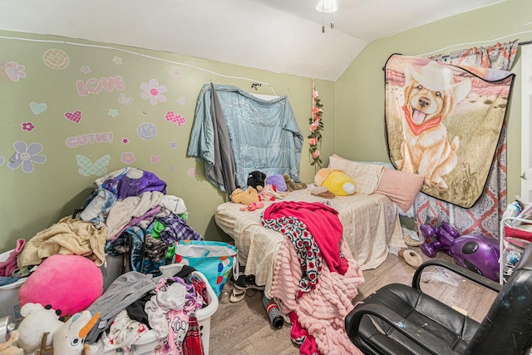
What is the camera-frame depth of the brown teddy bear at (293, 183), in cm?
318.0
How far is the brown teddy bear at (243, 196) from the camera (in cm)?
269.9
